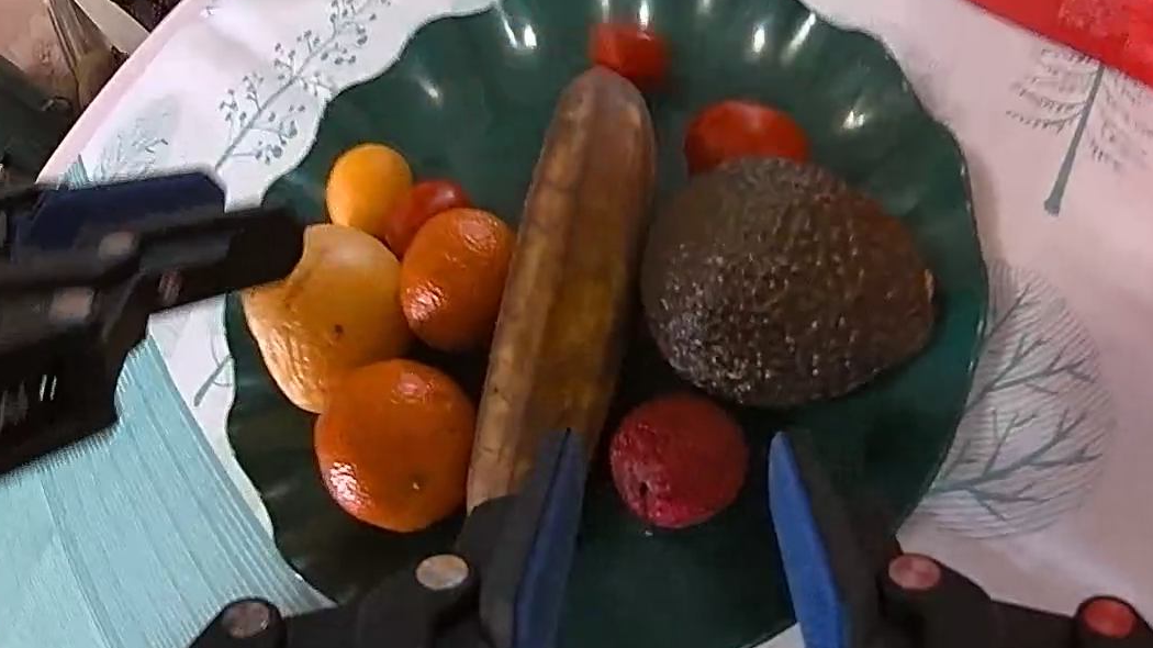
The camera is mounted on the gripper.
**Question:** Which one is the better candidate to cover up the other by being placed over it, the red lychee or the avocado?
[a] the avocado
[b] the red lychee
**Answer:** a

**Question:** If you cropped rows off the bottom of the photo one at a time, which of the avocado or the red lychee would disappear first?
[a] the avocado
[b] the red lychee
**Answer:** b

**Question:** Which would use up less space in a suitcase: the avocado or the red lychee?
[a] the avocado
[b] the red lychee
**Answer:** b

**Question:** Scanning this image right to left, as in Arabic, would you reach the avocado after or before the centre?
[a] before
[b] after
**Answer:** a

